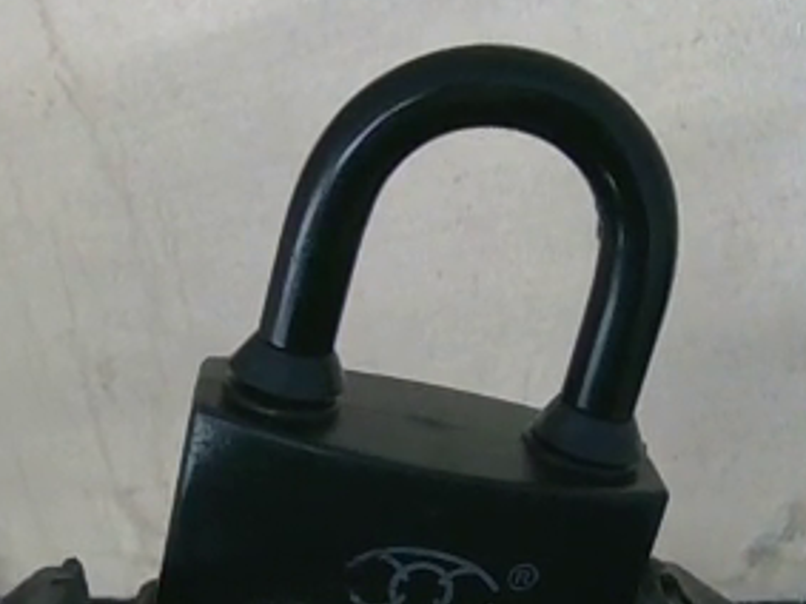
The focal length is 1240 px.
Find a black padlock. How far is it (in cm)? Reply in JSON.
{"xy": [414, 528], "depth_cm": 12.9}
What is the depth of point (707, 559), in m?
0.331
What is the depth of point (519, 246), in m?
0.305
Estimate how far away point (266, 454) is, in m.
0.128
